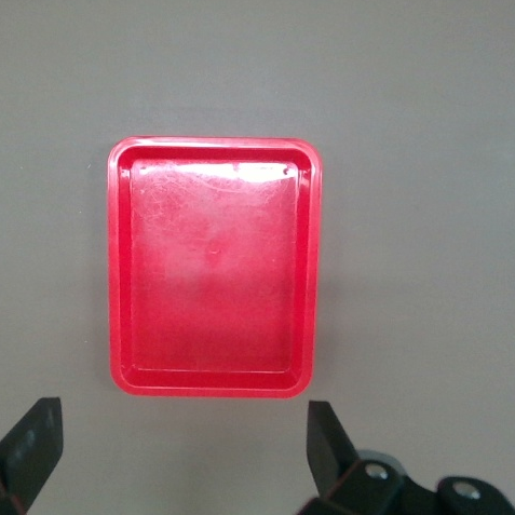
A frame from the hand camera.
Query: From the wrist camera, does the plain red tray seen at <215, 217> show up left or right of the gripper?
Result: Right
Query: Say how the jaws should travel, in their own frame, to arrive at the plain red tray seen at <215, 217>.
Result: Right by 13 mm, up by 67 mm, forward by 395 mm
